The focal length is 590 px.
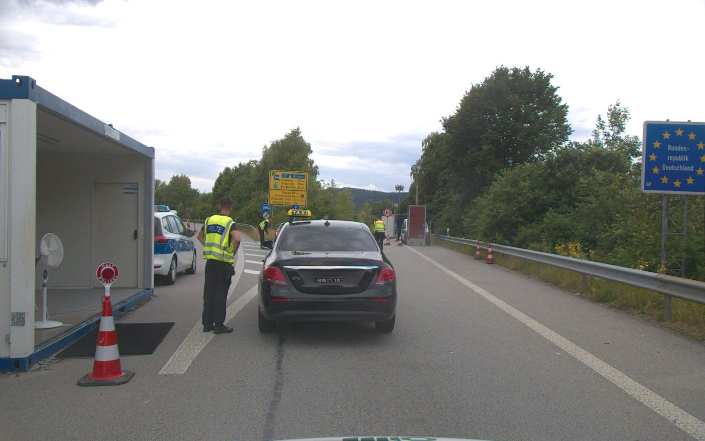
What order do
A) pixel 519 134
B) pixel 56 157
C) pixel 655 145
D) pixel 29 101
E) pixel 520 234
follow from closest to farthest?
pixel 29 101 → pixel 56 157 → pixel 655 145 → pixel 520 234 → pixel 519 134

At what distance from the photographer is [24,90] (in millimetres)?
5812

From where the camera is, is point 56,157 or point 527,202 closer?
point 56,157

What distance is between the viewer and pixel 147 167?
11636 millimetres

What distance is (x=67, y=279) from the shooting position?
1142 cm

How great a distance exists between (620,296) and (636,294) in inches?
14.2

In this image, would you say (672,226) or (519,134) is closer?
(672,226)

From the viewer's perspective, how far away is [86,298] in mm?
11519

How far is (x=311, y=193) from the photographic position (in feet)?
203

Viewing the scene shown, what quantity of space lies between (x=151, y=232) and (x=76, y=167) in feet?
6.14

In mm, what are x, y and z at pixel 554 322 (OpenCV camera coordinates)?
(3018, 1551, 9124)

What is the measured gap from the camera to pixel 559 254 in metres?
18.1

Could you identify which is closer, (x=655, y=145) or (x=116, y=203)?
(x=116, y=203)

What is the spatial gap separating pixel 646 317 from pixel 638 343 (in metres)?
2.73

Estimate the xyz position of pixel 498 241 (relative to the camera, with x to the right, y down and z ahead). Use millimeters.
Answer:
(5882, 970, 24862)

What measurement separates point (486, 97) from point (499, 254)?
20.6 metres

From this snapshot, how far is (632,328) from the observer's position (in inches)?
345

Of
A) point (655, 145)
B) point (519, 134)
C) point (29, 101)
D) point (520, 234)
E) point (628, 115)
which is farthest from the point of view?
point (519, 134)

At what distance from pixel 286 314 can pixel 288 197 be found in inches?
1773

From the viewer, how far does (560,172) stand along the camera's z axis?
23224 mm

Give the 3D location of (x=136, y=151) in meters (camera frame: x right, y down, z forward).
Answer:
(-3.80, -1.07, 10.13)

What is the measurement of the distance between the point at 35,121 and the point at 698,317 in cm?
951

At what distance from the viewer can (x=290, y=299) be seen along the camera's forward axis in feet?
22.9
